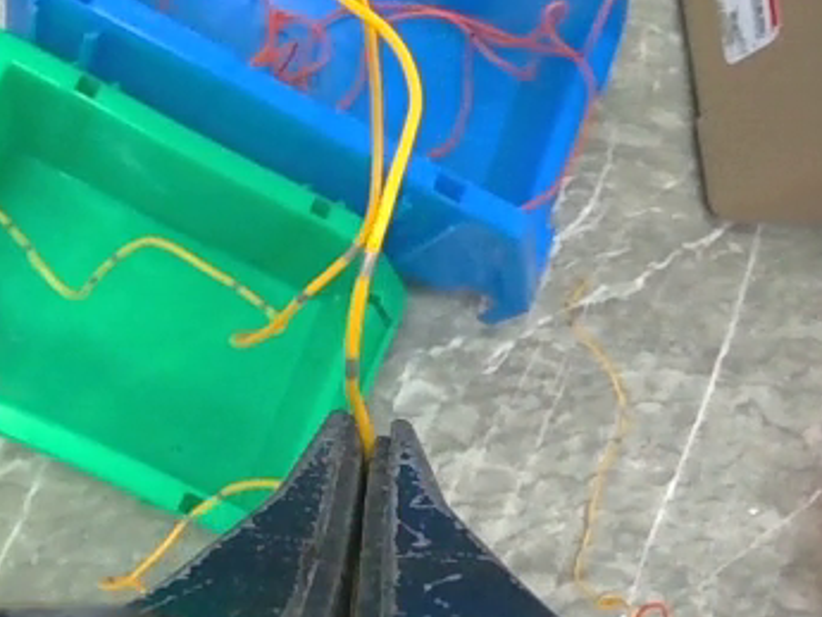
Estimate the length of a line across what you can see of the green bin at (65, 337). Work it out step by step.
Actual size ≈ 11.8 cm
Edge pixels: (34, 449), (197, 133)
Size in pixels = √((197 - 34)² + (449 - 133)²) = 356 px
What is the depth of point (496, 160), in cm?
48.2
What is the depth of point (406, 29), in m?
0.483
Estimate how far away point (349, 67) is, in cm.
46.7
